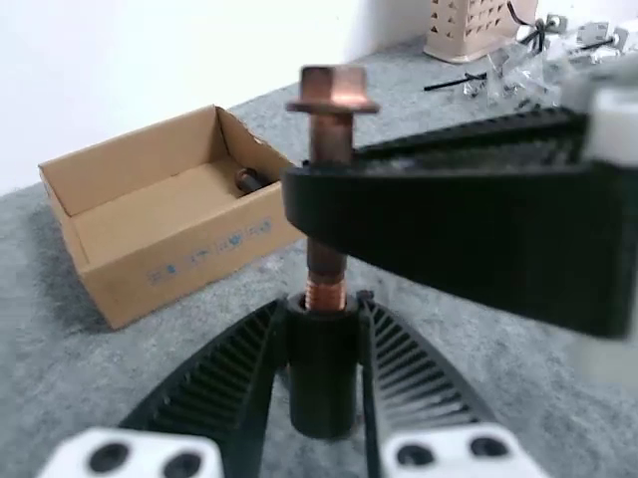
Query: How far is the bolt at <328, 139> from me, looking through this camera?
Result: The camera is 9.9 centimetres from the bolt at <328, 139>.
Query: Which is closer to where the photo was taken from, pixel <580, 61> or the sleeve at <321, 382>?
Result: Looks like the sleeve at <321, 382>.
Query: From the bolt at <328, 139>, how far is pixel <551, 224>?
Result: About 5.2 centimetres, straight-line.
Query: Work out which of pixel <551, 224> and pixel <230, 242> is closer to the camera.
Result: Pixel <551, 224> is the nearer one.
